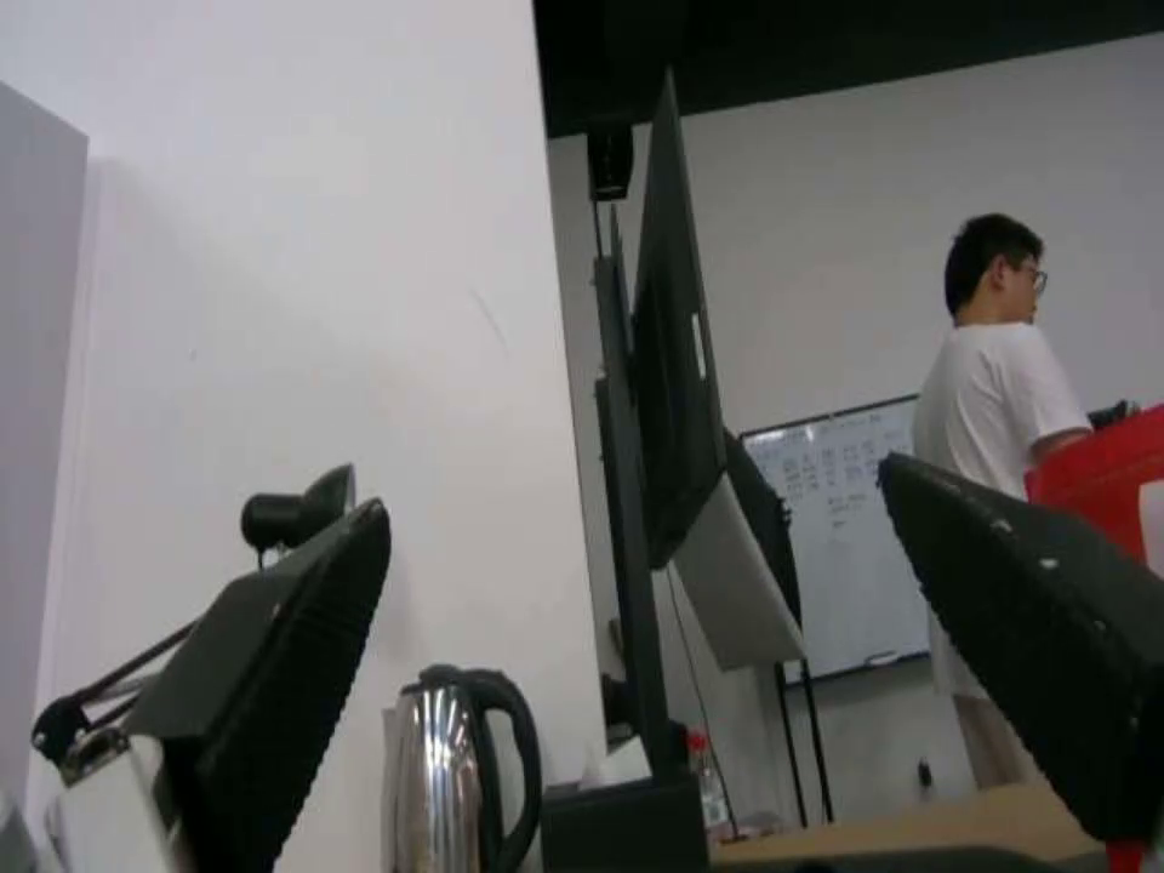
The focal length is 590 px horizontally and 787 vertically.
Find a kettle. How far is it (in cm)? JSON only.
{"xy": [455, 777], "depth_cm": 79.8}
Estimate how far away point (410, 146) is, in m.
1.125
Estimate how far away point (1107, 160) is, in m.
3.146
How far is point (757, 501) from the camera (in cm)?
206.1
